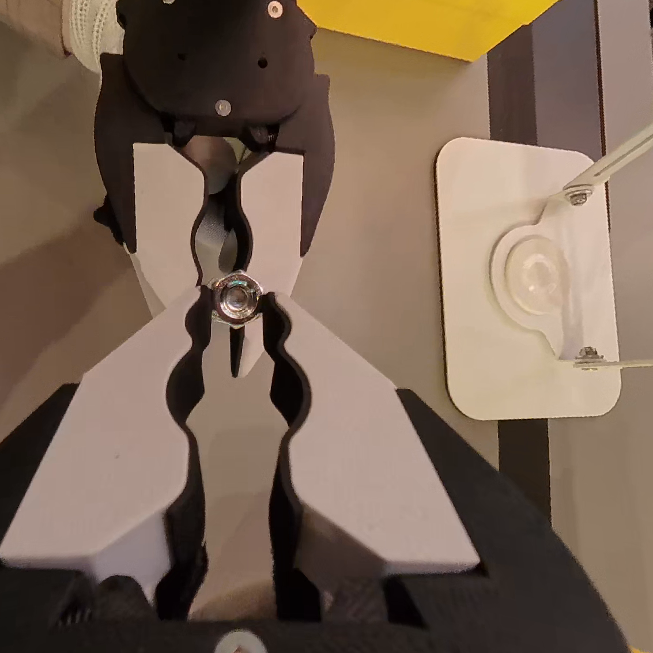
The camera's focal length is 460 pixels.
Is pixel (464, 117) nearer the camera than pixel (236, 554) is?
no
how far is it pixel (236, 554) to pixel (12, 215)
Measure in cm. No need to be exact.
Somewhere around 26 centimeters.
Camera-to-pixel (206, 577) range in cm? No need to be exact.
29 centimeters from the camera.
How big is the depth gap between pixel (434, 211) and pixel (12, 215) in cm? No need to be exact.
Close to 13 centimeters.
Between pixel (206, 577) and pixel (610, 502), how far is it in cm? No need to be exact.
I'd say 34 centimeters.
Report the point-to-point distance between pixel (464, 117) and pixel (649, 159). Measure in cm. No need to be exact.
Approximately 20 centimeters.
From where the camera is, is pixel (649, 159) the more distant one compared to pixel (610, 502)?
yes
